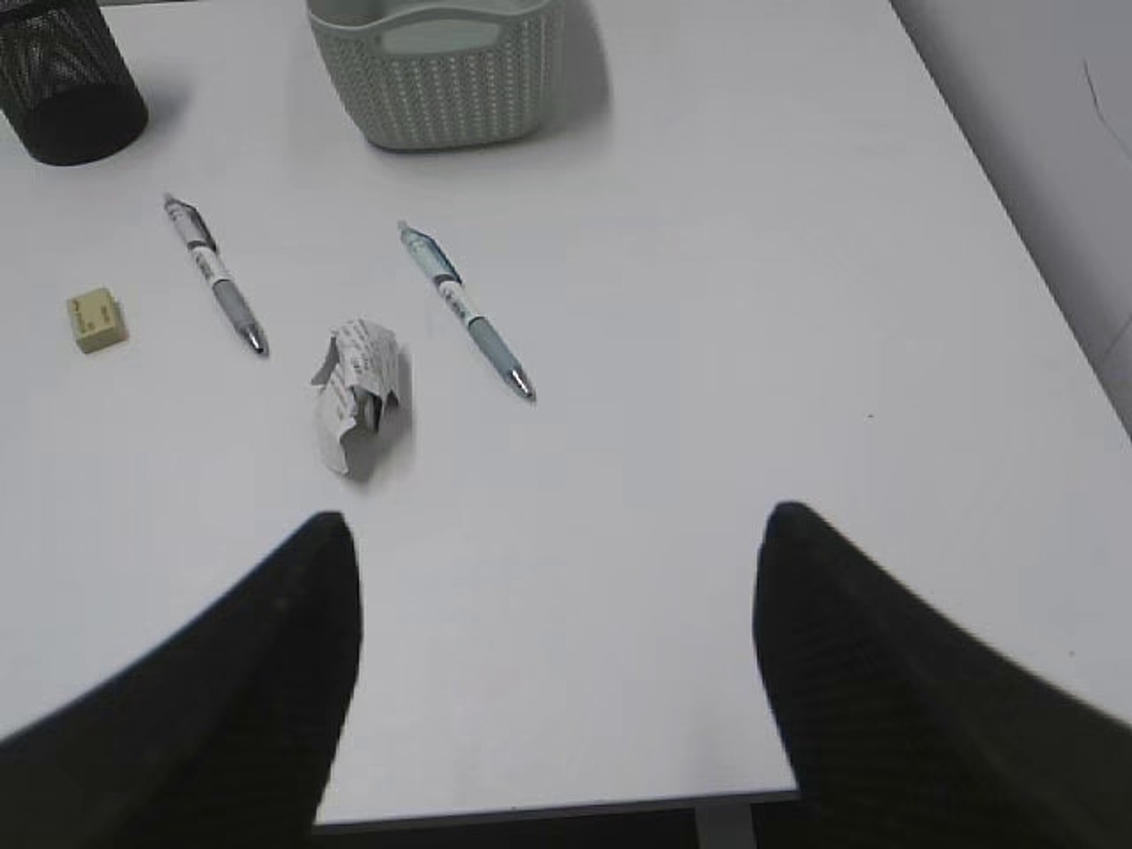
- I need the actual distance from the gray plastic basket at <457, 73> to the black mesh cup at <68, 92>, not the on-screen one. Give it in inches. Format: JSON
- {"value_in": 9.2}
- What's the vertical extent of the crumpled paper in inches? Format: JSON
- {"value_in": 1.7}
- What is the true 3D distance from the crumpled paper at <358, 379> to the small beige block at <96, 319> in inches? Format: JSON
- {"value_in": 6.7}
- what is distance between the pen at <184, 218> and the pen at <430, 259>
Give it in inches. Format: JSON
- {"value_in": 5.8}
